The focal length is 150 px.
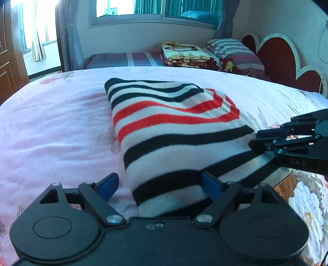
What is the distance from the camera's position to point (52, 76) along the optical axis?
15.27 inches

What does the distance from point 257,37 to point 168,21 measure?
119.4 centimetres

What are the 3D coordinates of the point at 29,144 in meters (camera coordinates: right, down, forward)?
(-0.210, 0.008, 0.179)

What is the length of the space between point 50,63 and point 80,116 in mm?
3367

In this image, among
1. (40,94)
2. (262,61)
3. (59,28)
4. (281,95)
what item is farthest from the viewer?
(262,61)

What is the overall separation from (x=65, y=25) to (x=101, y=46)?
0.529m

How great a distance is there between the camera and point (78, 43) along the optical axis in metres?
1.262

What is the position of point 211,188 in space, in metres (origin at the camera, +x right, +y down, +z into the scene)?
(0.039, 0.038, 0.107)

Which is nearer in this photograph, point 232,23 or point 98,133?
point 98,133

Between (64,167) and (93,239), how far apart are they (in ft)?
0.529

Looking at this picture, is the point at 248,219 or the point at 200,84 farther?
the point at 200,84

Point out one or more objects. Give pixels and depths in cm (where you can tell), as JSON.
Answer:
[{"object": "red heart-shaped headboard", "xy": [275, 55], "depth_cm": 116.5}, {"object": "pink floral bedspread", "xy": [51, 126], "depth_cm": 21.3}, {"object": "folded striped sweater", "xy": [176, 130]}, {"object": "striped pillow", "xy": [233, 51], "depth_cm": 124.2}]

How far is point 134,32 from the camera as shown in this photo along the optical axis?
1405mm

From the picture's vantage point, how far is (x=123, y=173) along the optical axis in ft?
0.587

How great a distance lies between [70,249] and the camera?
0.039 m

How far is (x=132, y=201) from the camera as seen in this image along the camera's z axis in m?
0.155

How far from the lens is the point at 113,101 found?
0.192m

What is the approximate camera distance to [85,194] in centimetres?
8.1
